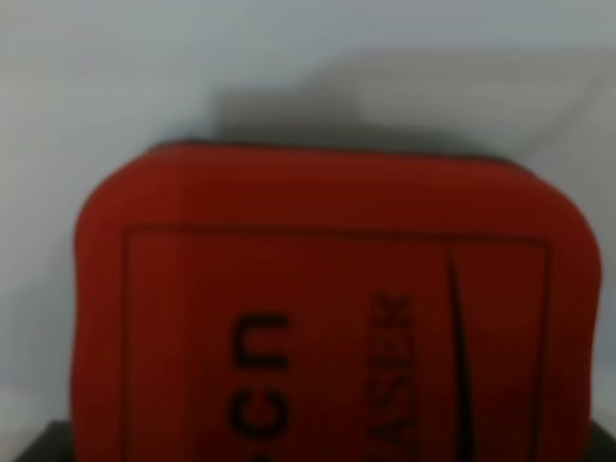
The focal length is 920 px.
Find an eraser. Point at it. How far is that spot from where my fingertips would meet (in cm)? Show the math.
Where the fingertips would meet: at (310, 459), depth: about 12.0 cm
Eraser: at (335, 303), depth: about 9.5 cm
Forward = object depth - fingertip depth = 9.5 - 12.0 = -2.5 cm
Right of the fingertips: about 0.2 cm
Down from the fingertips: about -2.2 cm
Total distance = sqrt(forward^2 + right^2 + down^2) = sqrt((-2.5)^2 + 0.2^2 + (-2.2)^2) = 3.3 cm
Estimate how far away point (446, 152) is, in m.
0.135
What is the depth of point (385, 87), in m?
0.133
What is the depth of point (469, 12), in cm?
13.2
